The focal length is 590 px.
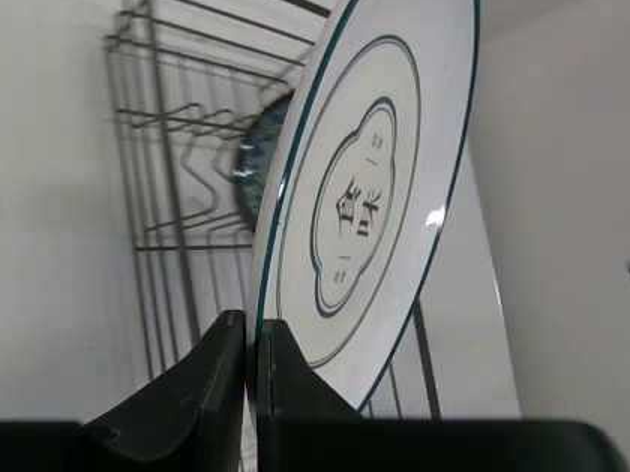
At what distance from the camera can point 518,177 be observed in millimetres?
984

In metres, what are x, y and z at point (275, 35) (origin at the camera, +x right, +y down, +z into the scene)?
(-0.044, -0.217, 0.646)

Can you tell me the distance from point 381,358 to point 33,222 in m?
0.277

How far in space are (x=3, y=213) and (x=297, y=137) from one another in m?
0.321

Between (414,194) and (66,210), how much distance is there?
28.3 centimetres

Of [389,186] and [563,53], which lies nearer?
[389,186]

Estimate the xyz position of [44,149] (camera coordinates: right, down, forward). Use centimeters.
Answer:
(-19.5, -6.3, 41.5)

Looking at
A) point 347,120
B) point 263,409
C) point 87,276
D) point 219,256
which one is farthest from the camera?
point 219,256

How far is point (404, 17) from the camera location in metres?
0.179

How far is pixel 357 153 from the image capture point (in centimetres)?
18.4

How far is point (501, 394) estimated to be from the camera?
863mm

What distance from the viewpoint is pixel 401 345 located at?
696 mm

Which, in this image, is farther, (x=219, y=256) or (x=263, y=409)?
(x=219, y=256)

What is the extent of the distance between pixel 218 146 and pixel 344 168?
0.385 m

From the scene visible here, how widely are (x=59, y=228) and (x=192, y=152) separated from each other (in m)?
0.149

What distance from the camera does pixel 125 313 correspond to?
0.434m

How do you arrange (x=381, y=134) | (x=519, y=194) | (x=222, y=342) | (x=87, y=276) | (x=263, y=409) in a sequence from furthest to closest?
(x=519, y=194)
(x=87, y=276)
(x=381, y=134)
(x=222, y=342)
(x=263, y=409)

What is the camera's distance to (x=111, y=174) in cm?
45.2

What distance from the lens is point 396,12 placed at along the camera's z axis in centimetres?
17.3

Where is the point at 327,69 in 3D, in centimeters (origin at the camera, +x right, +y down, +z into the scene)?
(0.3, -4.0, 14.3)

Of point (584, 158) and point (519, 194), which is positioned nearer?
point (584, 158)

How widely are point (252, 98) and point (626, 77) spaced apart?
1.957ft

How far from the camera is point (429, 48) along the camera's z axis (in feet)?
0.663
